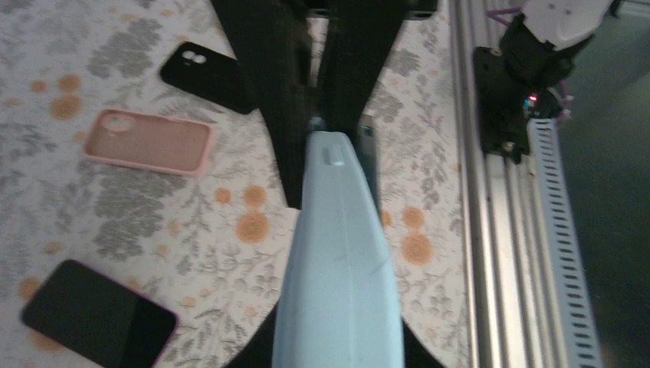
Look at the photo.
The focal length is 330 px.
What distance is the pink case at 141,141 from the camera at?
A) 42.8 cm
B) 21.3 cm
A)
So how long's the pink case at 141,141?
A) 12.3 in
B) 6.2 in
B)
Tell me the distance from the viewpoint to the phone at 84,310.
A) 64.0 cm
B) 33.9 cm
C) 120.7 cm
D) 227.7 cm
B)
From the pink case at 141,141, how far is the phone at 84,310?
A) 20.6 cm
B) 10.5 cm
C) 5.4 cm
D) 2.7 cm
A)
